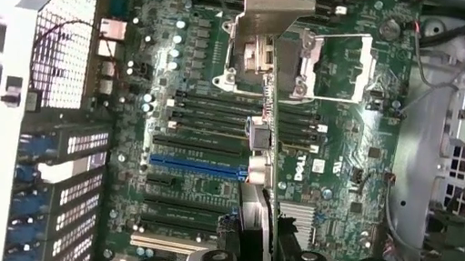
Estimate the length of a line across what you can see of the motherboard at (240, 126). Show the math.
True span ~ 29.2 cm
Edge pixels: (106, 107), (395, 148)
Span in pixels = sqrt((395 - 106)**2 + (148 - 107)**2) = 292 px
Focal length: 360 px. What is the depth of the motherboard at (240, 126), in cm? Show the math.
Depth = focal length * true span / span in pixels = 360 * 29.2 / 292 = 36.0 cm
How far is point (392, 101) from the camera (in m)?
0.36
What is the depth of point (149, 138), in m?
0.36
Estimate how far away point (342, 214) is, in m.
0.36
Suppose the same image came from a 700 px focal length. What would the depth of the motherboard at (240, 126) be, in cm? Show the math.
Depth = focal length * true span / span in pixels = 700 * 29.2 / 292 = 70.0 cm
